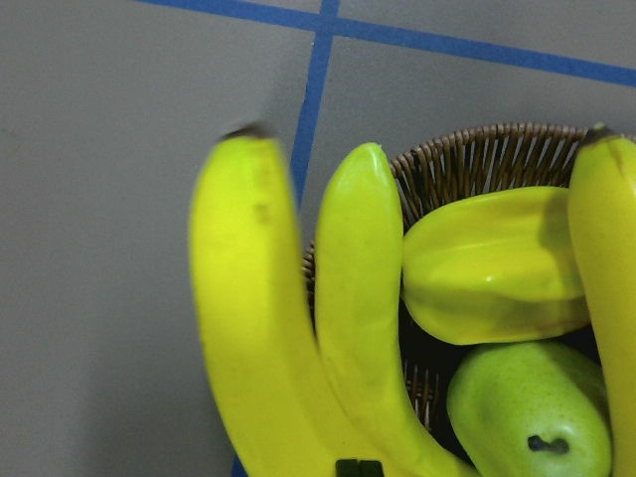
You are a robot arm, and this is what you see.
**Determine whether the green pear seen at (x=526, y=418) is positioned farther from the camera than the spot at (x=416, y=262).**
No.

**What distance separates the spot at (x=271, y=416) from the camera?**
16.6 cm.

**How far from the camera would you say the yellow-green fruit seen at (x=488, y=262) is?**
17.9 cm.

